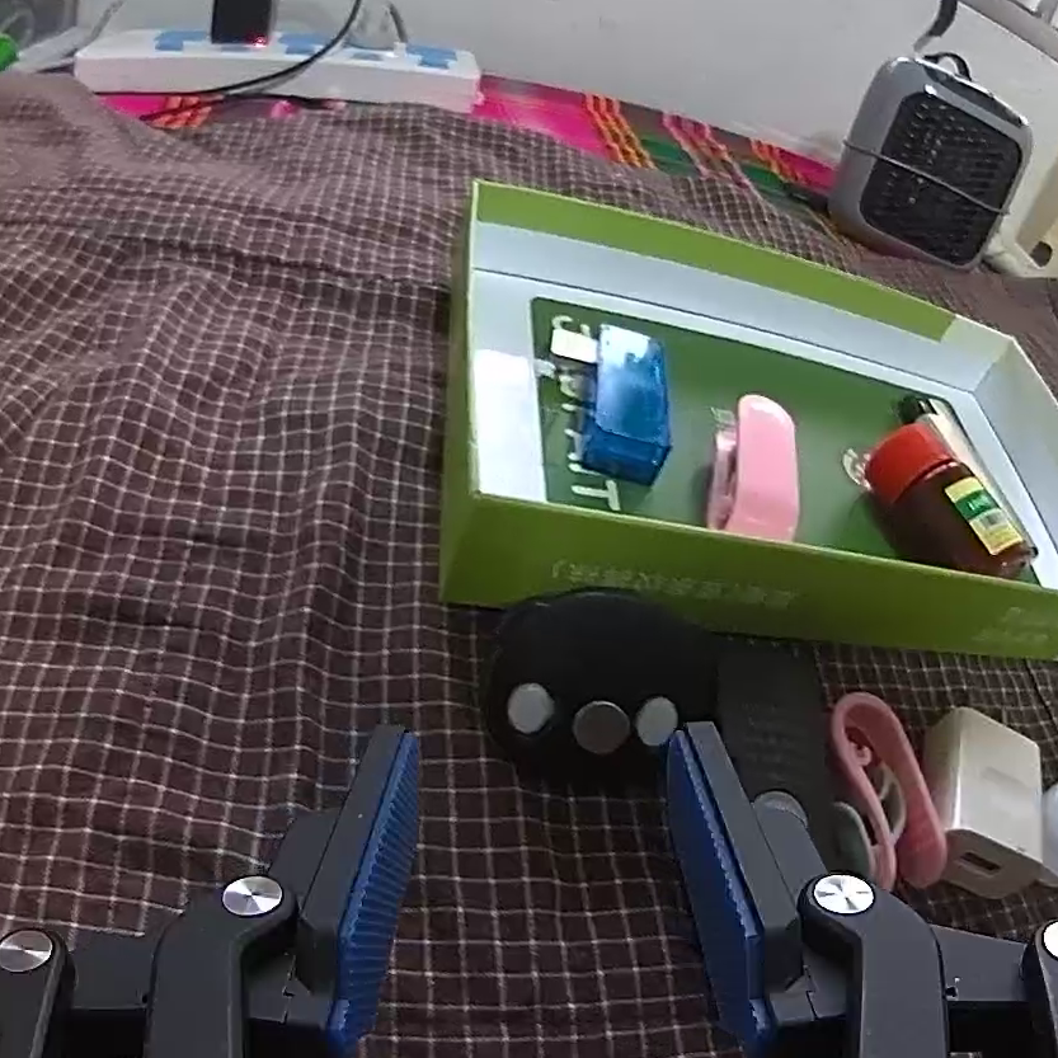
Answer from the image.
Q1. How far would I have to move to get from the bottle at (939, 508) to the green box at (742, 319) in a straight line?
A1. 11.0 centimeters

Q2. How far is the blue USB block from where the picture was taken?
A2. 21.6 centimeters

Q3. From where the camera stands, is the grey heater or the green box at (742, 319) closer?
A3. the green box

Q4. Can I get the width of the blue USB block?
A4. 2.2 centimeters

